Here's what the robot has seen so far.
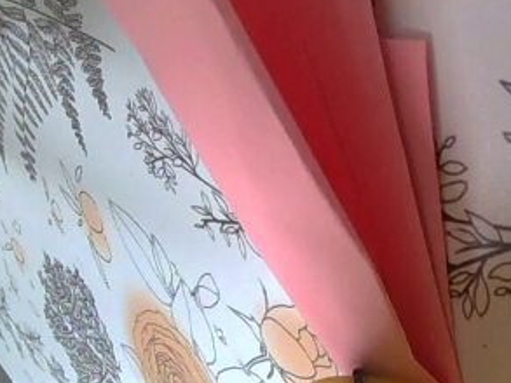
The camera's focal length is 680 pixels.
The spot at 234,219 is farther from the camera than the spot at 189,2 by 2.9 centimeters.
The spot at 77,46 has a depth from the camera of 13.6 centimeters.
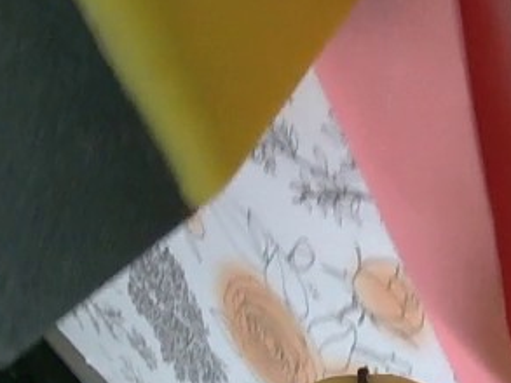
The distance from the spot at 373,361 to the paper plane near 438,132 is 6.4 centimeters.
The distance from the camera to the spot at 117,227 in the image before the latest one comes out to 15.2 centimeters.
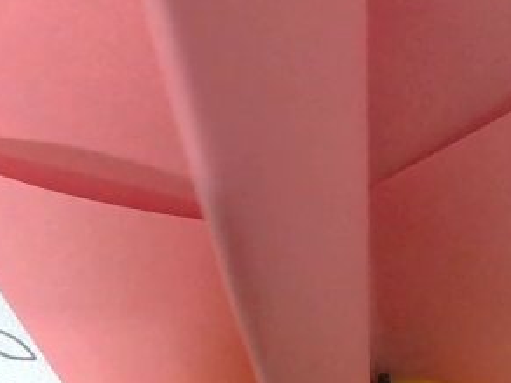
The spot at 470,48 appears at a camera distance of 7.5 centimeters.
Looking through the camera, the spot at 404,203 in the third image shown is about 8.0 centimeters away.
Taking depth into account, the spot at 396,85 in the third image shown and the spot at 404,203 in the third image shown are 1.4 centimeters apart.
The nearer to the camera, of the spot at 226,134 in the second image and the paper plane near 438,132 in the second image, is the spot at 226,134 in the second image.
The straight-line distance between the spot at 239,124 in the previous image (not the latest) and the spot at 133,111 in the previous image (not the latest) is 1.2 centimeters.
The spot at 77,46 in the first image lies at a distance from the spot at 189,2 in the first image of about 6.2 centimeters.
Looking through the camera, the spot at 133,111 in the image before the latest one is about 7.1 centimeters away.
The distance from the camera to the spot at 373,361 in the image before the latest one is 14.3 centimeters.
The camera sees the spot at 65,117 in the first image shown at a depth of 15.5 centimeters.
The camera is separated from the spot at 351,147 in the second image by 11.7 centimeters.
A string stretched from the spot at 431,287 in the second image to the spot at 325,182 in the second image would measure 3.1 centimeters.
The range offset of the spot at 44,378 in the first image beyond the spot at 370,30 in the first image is 20.3 centimeters.
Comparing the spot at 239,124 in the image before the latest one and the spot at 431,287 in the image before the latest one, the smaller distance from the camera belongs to the spot at 239,124 in the image before the latest one.
